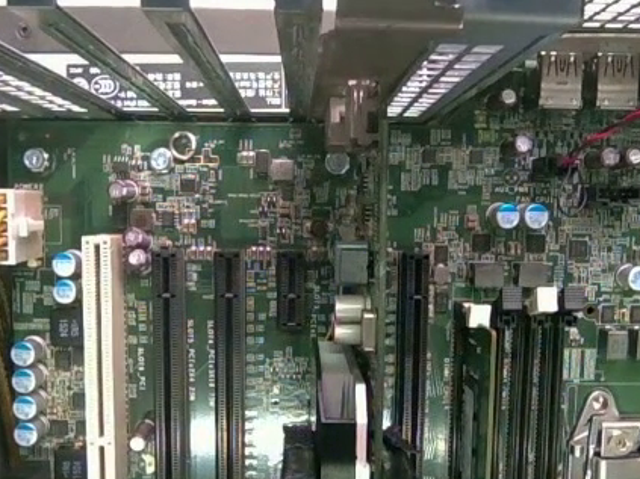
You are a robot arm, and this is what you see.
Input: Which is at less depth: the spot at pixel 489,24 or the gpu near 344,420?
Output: That's the spot at pixel 489,24.
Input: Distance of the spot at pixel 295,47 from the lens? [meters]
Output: It's about 0.114 meters away.
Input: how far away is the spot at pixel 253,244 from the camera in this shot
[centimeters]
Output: Roughly 20.1 centimeters from the viewpoint.
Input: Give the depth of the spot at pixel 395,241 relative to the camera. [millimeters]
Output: I'd say 202 millimeters.
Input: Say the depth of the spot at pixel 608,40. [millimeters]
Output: The camera is 168 millimeters from the spot at pixel 608,40.
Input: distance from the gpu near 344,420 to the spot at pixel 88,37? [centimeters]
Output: About 9.2 centimeters, straight-line.
